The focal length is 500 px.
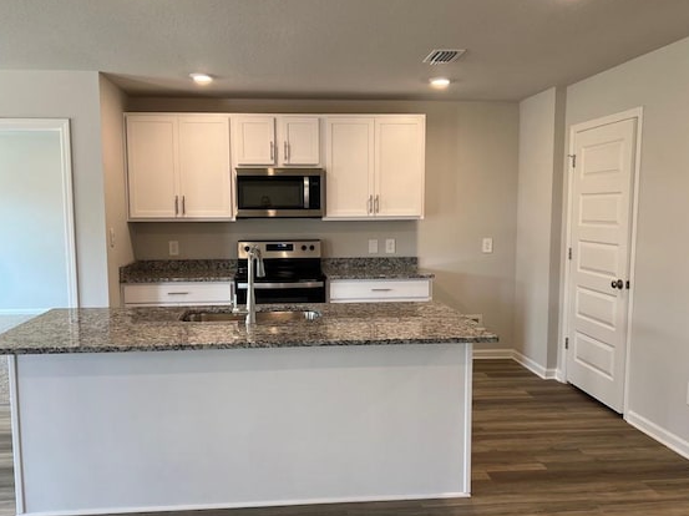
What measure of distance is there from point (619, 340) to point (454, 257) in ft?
5.32

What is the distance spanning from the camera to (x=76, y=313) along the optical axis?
8.66 feet

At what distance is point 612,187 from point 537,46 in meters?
1.16

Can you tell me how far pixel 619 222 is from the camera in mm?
3440

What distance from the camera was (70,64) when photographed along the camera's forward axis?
3.22m

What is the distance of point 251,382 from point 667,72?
3.00 m

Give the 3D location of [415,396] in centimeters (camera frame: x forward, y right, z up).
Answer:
(236, 33, -66)

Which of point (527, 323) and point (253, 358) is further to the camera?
point (527, 323)

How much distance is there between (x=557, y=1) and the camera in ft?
7.72

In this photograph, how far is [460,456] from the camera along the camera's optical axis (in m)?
2.43

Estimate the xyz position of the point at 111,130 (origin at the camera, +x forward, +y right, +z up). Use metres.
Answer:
(3.69, -1.75, 0.96)

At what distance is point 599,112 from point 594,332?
1.60 metres

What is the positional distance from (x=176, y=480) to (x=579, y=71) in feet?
12.0

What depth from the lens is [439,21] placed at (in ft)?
8.45

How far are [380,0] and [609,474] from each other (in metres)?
2.70

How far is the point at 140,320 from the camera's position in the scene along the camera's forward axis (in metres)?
2.44

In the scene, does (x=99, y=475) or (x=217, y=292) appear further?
(x=217, y=292)

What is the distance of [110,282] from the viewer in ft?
11.8

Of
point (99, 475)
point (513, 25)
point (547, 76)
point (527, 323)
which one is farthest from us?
point (527, 323)

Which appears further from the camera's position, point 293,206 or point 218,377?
point 293,206

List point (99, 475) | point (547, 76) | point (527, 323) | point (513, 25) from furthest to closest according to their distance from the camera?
point (527, 323), point (547, 76), point (513, 25), point (99, 475)

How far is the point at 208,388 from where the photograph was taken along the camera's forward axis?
226 cm

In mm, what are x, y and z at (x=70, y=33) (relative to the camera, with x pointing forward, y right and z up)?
(2658, -1485, 1217)
